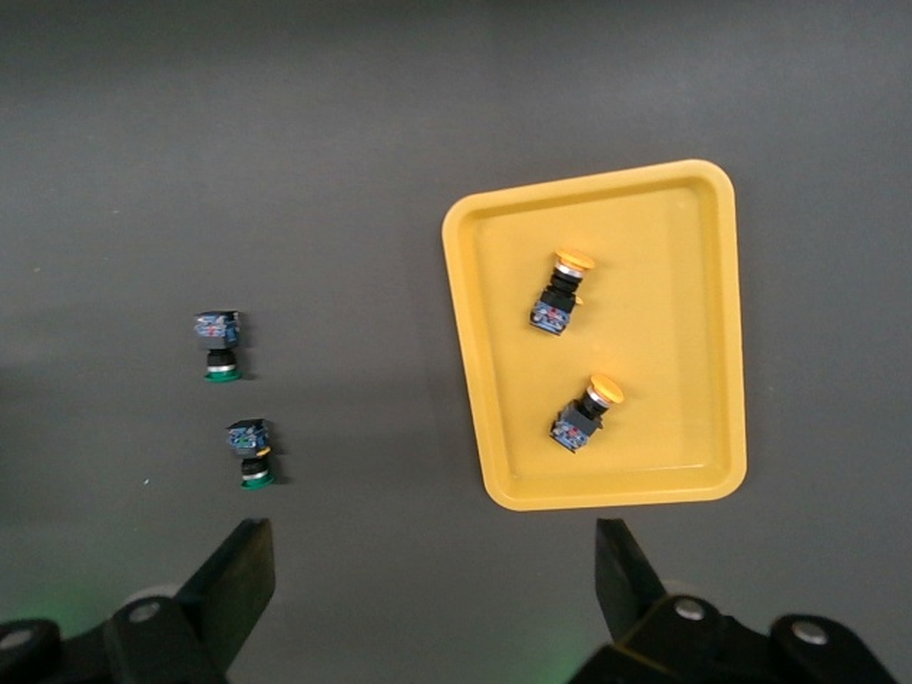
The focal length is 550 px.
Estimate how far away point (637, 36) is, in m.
0.484
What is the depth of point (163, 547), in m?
0.734
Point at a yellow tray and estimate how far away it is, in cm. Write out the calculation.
Position in the image: (670, 272)
Opposite edges: (585, 175), (607, 507)
Size in pixels = √((607 - 585)² + (507 - 175)²) = 333 px
Physical size ≈ 33.3 cm
Depth = focal length × physical size / size in pixels = 550 × 33.3 / 333 = 55.0 cm
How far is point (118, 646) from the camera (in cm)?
9.6
